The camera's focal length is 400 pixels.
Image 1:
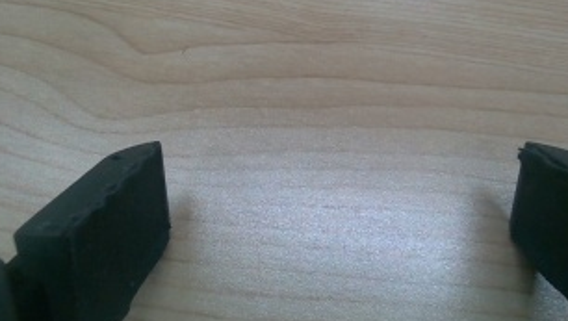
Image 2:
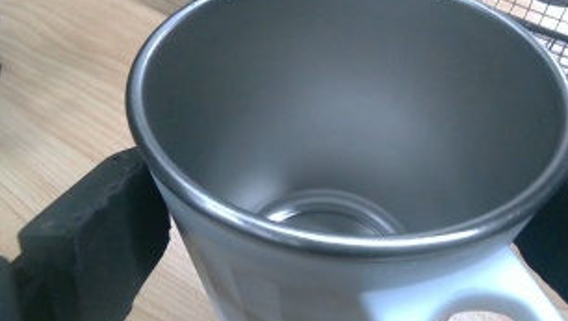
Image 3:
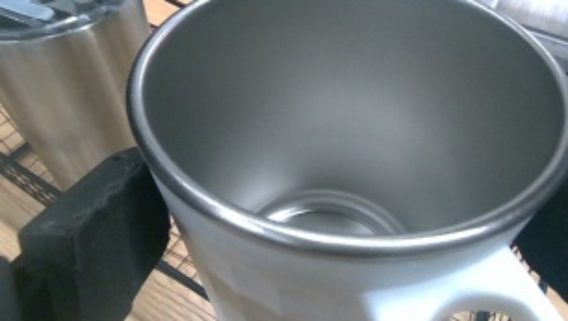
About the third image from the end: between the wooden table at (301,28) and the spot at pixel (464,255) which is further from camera wooden table at (301,28)
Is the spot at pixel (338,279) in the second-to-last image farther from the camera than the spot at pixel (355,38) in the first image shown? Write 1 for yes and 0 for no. 0
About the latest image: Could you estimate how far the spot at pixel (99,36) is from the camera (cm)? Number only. 19.1
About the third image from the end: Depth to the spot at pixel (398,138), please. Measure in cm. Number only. 11.2
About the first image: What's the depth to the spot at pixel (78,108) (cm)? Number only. 12.0
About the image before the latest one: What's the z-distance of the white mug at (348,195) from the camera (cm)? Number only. 14.3
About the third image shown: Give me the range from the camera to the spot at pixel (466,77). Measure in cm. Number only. 9.6
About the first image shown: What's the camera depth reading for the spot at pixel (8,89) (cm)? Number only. 12.4
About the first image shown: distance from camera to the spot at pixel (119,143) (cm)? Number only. 11.5
